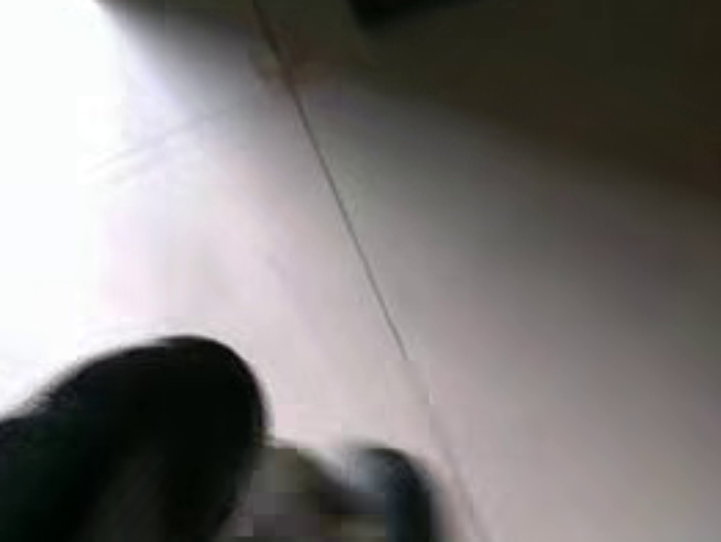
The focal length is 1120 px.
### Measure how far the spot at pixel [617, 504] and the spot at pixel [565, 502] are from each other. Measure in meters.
The distance separating the spot at pixel [617, 504] and the spot at pixel [565, 502] is roughly 0.028 meters.

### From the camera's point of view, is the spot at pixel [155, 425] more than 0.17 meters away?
No.

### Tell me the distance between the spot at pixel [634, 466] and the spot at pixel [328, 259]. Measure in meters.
As the crow flies, the spot at pixel [634, 466] to the spot at pixel [328, 259] is 0.198 meters.

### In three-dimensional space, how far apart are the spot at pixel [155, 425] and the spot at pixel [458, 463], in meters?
The segment joining the spot at pixel [155, 425] and the spot at pixel [458, 463] has a length of 0.523 meters.

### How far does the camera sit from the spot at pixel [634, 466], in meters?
The z-distance from the camera to the spot at pixel [634, 466] is 0.583 meters.

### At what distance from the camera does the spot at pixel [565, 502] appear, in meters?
The depth of the spot at pixel [565, 502] is 0.583 meters.

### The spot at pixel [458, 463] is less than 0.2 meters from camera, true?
No.

